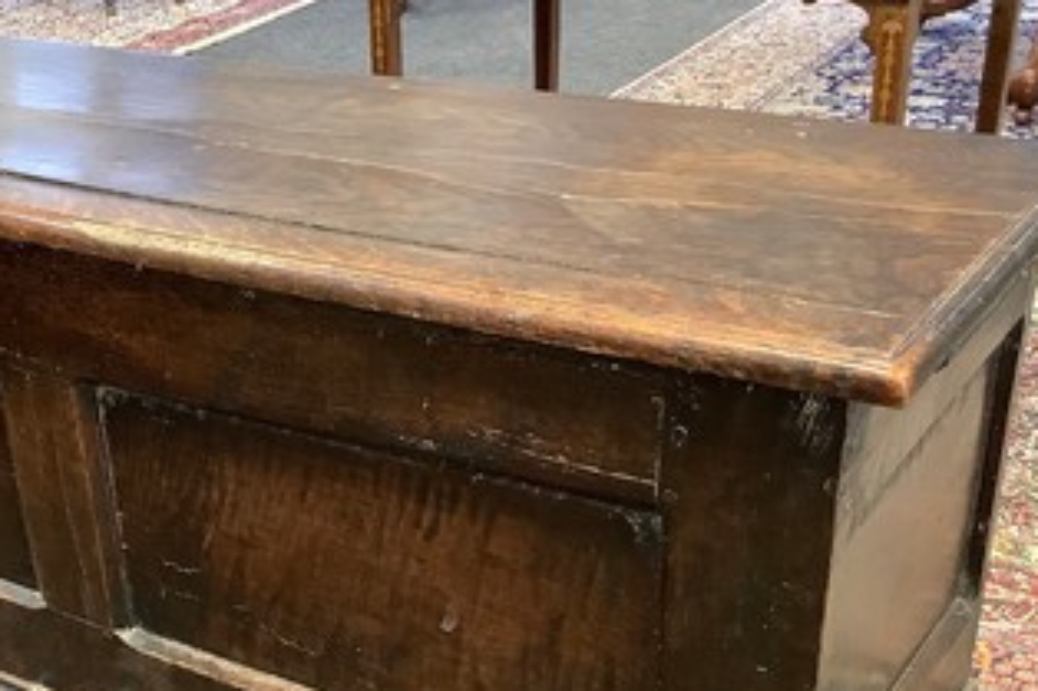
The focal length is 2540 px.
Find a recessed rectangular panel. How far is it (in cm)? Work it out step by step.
Pixel: (398, 586)
Opposite edges: (114, 481), (649, 679)
Size in the image = √((649 − 114)² + (679 − 481)²) = 570 px
Physical size ≈ 41.1 cm
Depth = focal length × physical size / size in the image = 2540 × 41.1 / 570 = 183.1 cm
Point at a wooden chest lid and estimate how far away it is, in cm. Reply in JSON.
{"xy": [395, 196], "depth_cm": 179.4}
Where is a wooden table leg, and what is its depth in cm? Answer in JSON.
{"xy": [996, 61], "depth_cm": 295.5}
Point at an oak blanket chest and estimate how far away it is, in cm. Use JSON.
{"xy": [361, 474], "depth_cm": 180.1}
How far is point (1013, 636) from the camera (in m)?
2.356
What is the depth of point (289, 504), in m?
1.852
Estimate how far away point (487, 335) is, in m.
1.674
